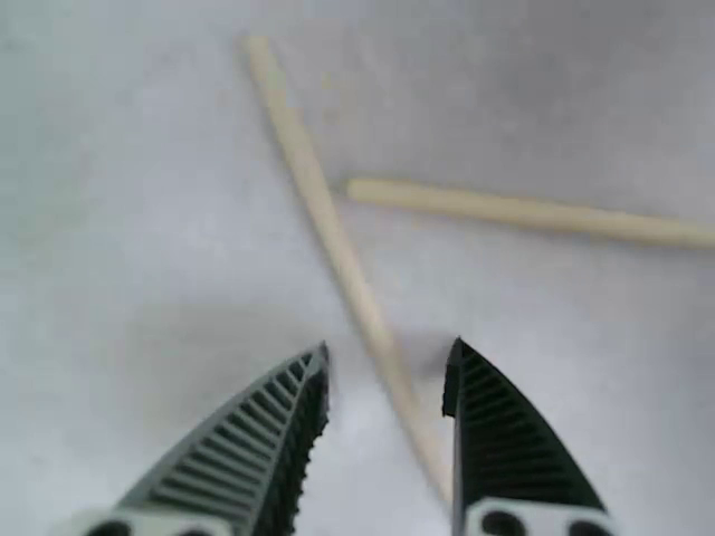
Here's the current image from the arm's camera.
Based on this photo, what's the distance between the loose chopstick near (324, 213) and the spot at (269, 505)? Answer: The distance is about 64 mm.
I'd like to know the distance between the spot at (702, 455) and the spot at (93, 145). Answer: They're about 184 mm apart.
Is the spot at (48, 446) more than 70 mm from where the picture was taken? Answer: yep
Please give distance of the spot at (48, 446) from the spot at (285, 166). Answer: It comes to 112 mm.
